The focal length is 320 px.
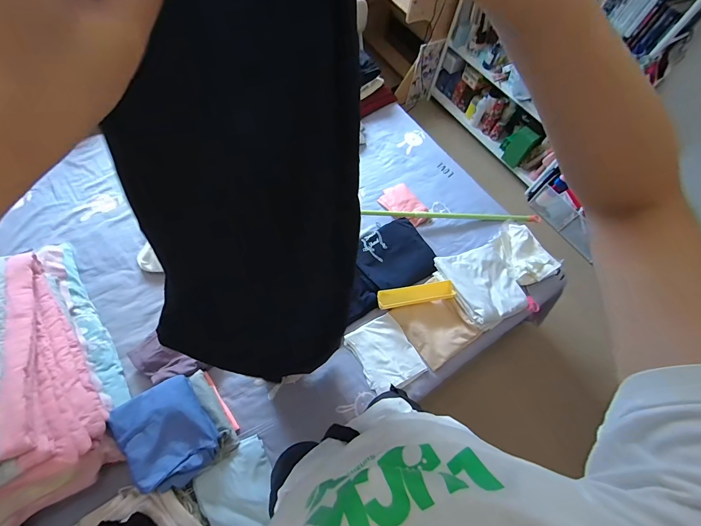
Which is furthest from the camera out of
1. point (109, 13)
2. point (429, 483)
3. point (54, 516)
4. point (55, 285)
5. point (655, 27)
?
point (655, 27)

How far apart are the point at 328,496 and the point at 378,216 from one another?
107.9cm

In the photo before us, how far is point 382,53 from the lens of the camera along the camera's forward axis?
79.68 inches

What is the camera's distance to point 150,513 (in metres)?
0.735

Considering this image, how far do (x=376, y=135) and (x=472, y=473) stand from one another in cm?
143.6

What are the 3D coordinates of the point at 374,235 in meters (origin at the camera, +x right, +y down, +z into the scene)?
(0.090, -0.099, 1.173)

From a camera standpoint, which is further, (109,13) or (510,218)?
(510,218)

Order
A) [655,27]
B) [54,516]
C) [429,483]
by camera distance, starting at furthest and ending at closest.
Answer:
[655,27] > [54,516] > [429,483]

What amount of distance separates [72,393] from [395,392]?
0.717 metres

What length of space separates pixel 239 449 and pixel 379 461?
0.721m

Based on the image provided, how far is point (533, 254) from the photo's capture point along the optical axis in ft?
3.947

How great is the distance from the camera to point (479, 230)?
4.121ft

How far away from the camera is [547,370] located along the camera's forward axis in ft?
4.478

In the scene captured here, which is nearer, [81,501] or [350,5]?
[350,5]

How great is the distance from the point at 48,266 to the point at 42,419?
49.9 centimetres

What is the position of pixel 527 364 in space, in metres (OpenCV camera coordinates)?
(0.771, 0.437, 1.399)

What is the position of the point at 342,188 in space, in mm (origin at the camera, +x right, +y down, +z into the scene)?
(-7, -81, 350)

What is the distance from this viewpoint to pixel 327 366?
977mm

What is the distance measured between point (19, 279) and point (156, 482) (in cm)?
59.3

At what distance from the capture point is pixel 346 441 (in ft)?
1.560

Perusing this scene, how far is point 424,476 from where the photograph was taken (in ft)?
0.748

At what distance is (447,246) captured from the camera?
1.225 metres

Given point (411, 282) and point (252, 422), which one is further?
point (411, 282)
